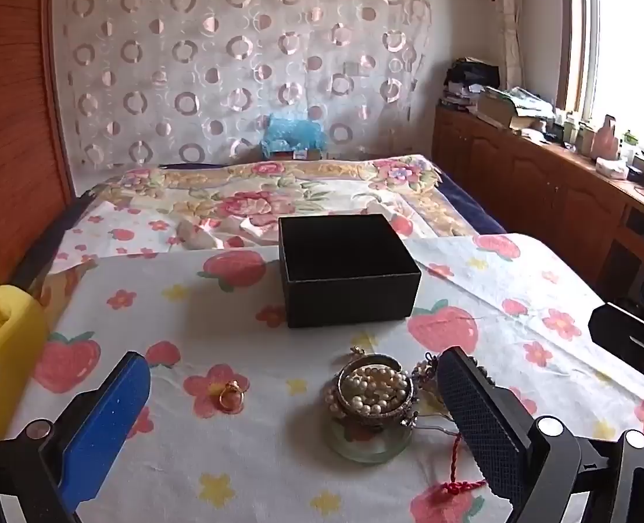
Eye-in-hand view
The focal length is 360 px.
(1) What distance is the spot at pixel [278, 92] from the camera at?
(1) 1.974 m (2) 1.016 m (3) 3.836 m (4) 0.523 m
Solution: 1
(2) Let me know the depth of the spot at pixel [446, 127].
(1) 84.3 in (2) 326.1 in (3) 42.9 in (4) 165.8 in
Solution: 1
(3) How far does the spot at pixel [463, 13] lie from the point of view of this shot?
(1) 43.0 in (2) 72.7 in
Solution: 2
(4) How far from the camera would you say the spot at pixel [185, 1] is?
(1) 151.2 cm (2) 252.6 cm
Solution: 1
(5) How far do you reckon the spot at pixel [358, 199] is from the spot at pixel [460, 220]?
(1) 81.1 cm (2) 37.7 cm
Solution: 2
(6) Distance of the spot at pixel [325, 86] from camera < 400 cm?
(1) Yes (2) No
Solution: 1
